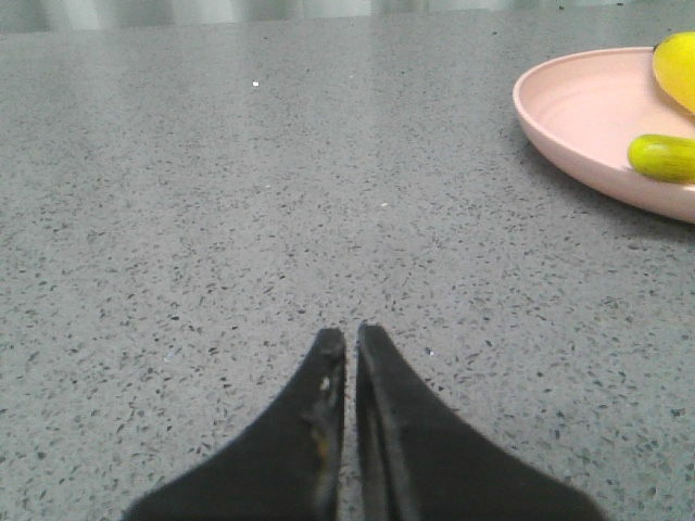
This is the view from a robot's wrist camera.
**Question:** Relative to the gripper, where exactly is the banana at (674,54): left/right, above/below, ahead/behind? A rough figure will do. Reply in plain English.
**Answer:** To bring the fingertips to the banana at (674,54), the gripper must move 19 cm to the right, 6 cm up and 23 cm forward.

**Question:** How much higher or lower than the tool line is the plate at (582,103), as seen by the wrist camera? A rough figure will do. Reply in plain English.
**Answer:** On the wrist cam picture, the plate at (582,103) is away from where the fingers aim, vertically, by 3 cm up.

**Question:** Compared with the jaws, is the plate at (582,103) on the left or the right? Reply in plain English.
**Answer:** Horizontally, the plate at (582,103) is offset from the gripper to the right.

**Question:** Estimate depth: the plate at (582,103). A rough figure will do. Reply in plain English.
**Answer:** The distance between the camera and the plate at (582,103) comes out to 34 cm.

